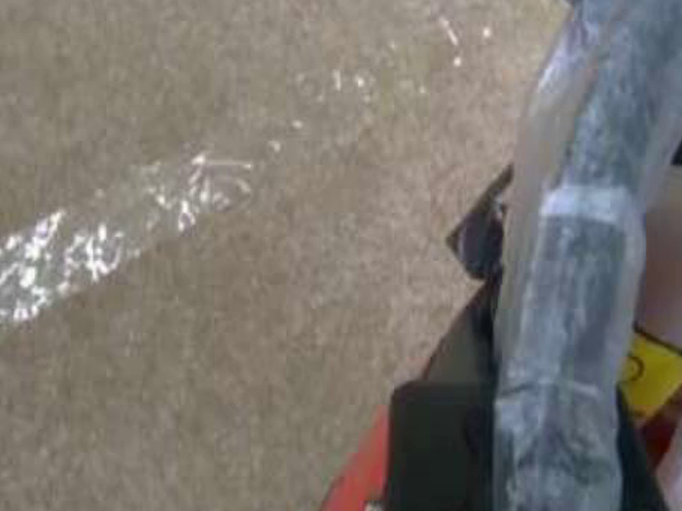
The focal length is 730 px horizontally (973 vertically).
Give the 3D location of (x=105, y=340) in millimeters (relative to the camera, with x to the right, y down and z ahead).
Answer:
(-139, 40, 459)

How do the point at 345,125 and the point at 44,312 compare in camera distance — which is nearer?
the point at 44,312

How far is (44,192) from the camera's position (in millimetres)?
487

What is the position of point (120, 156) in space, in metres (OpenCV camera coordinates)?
(-0.143, -0.047, 0.513)

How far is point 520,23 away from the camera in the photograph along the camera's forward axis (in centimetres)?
64.5

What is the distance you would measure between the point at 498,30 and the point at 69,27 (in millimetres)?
335

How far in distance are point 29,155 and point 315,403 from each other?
216 millimetres

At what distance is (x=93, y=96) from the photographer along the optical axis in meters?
0.526

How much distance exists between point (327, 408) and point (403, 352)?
6.2 centimetres

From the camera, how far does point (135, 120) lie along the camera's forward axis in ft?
1.731

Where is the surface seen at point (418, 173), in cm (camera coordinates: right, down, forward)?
(6.0, -4.6, 55.9)

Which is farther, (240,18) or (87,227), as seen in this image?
(240,18)

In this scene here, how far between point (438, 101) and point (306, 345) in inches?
7.87

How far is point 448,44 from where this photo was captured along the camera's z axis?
619 mm

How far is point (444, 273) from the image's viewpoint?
0.525m

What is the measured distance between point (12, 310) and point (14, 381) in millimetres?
33

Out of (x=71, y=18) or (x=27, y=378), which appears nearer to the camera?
(x=27, y=378)

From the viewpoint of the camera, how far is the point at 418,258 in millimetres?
527

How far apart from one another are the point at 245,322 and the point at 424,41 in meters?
0.248

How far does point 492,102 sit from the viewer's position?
0.600m

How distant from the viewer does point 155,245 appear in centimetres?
49.3
